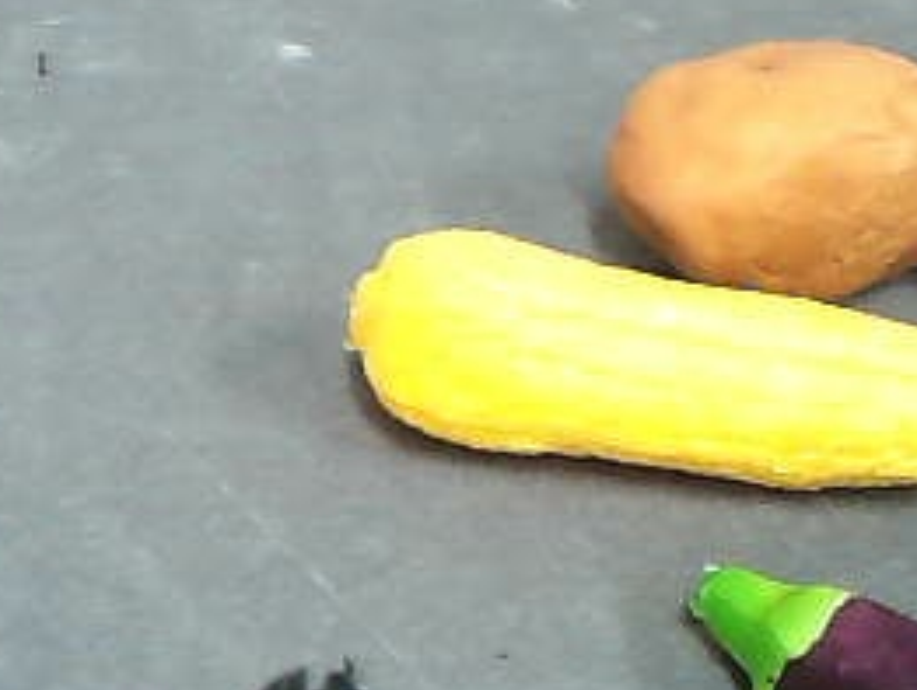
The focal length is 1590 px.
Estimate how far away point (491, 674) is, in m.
0.28
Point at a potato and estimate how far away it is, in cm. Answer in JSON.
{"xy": [778, 166], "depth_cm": 35.1}
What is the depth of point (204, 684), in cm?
27.7
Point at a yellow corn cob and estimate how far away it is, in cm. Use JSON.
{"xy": [519, 348], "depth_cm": 30.7}
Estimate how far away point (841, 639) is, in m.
0.26
